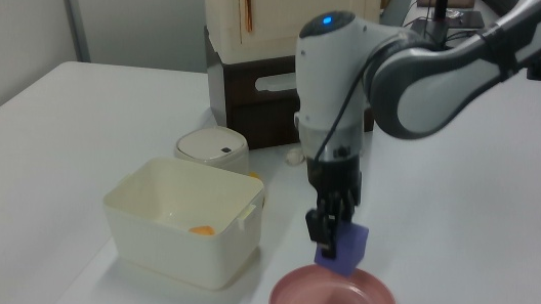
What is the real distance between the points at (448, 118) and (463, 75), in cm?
5.2
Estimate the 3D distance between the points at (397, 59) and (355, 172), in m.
0.191
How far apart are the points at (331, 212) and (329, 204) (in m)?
0.021
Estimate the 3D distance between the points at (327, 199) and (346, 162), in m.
0.063
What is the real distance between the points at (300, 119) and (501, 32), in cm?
26.5
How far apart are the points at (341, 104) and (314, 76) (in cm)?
5.4
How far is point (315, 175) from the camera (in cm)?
88.1
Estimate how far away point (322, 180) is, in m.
0.877
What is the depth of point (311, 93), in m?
0.799
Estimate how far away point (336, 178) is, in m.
0.869
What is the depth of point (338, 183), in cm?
87.4
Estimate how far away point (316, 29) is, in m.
0.768
